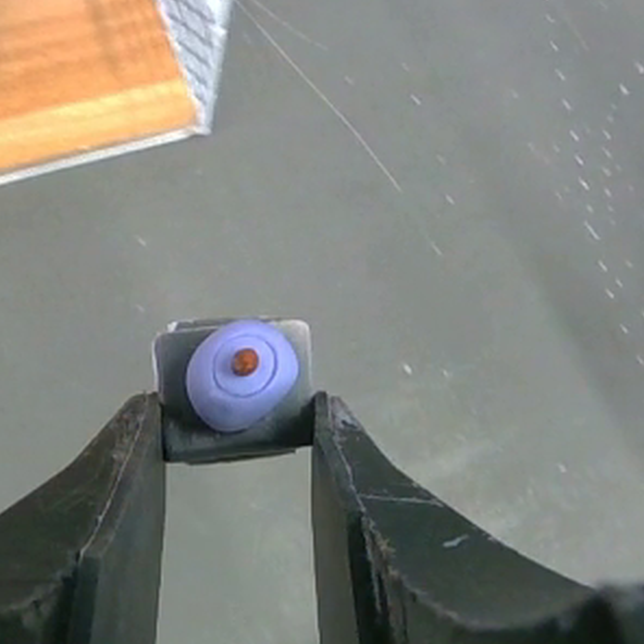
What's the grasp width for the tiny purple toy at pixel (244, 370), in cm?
1.8 cm
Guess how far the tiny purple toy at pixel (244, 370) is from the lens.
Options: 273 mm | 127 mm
127 mm
